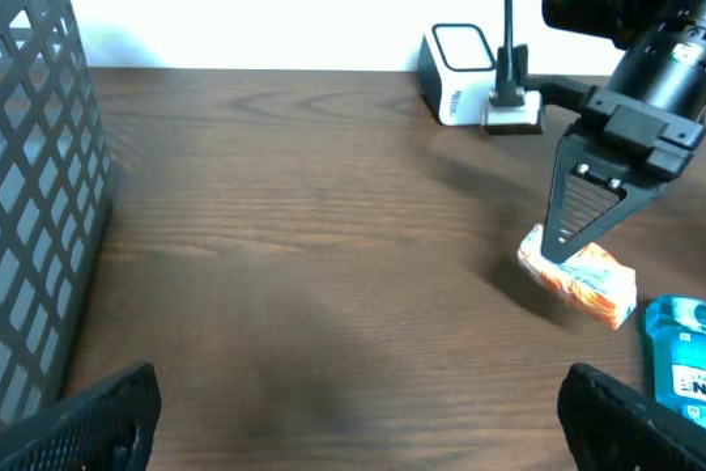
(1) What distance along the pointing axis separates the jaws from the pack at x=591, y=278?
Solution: about 6.6 inches
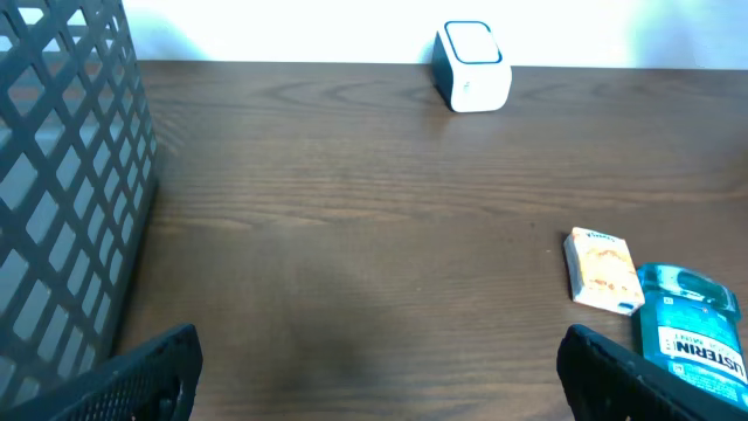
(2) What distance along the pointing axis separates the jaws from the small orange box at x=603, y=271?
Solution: about 8.1 inches
